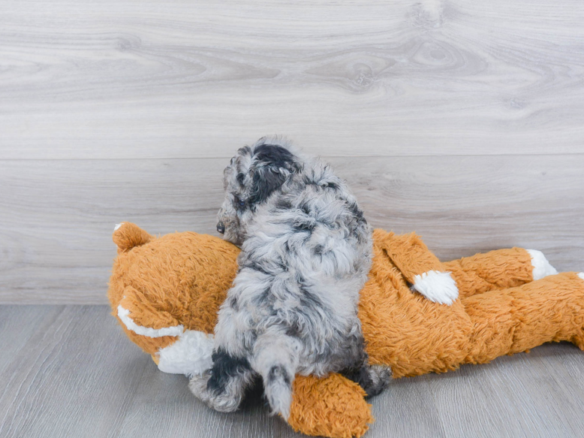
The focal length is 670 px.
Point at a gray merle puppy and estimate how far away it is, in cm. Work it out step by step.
Location: (288, 279)
Endpoints: (284, 417), (293, 146)
Size in the image = sqrt((293 - 284)^2 + (417 - 146)^2) = 271 px
Actual size ≈ 27.3 cm
Distance = focal length * actual size / size in the image = 670 * 27.3 / 271 = 67.5 cm
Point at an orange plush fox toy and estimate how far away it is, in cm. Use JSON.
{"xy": [389, 312], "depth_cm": 74.2}
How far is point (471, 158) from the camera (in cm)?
86.6
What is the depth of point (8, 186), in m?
0.887
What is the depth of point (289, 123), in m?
0.853
